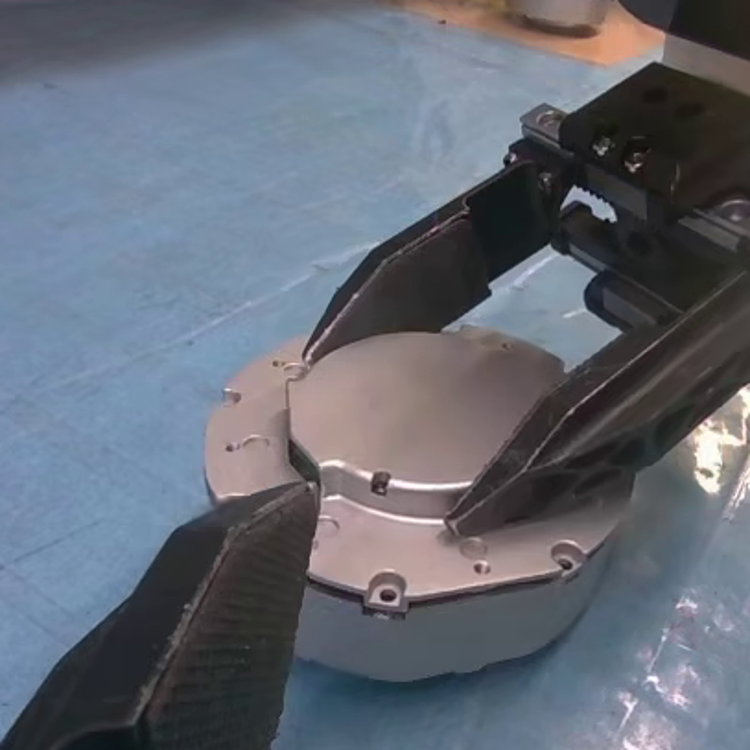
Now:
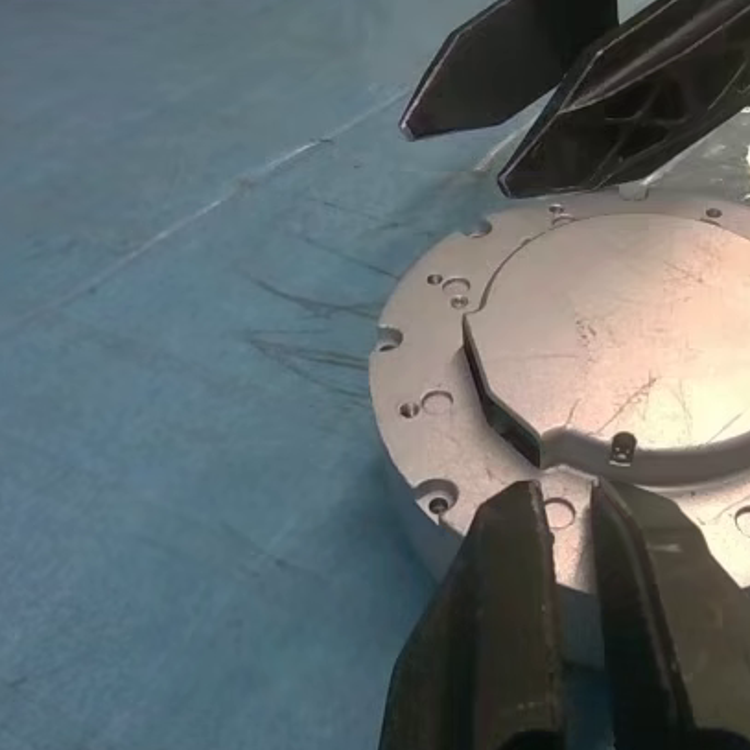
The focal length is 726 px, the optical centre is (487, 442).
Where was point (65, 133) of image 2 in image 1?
[173, 205]
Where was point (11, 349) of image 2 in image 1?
[123, 383]
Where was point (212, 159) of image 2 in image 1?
[296, 245]
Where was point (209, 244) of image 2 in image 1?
[289, 317]
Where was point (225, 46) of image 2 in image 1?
[312, 146]
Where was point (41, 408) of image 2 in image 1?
[145, 435]
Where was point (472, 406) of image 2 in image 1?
moved
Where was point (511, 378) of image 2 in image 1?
moved
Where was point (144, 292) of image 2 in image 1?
[233, 350]
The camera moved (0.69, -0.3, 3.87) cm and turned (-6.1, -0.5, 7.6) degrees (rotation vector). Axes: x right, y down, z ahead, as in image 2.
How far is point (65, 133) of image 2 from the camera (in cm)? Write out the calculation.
Match in image 1: (173, 205)
Lens distortion: too large to triangulate
Depth by eye ≈ 25.6 cm
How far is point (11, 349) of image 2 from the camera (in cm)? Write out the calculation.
Match in image 1: (123, 383)
Lens distortion: too large to triangulate
Depth by eye ≈ 17.7 cm
